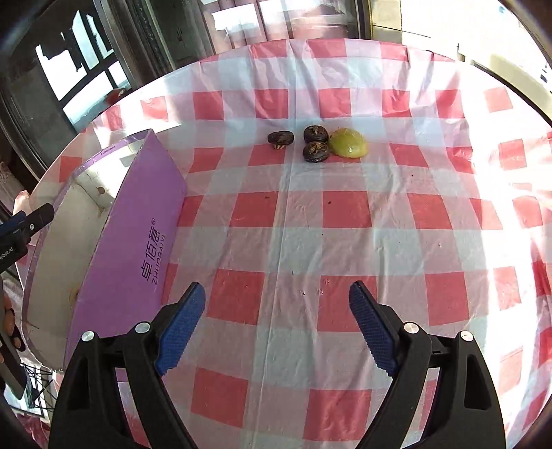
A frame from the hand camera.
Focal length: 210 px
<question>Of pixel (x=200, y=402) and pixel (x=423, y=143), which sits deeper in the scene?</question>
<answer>The farther one is pixel (x=423, y=143).</answer>
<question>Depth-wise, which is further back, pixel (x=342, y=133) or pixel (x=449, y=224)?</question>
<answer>Pixel (x=342, y=133) is deeper.</answer>
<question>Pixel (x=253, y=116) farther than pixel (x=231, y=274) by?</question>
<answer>104 millimeters more distance.</answer>
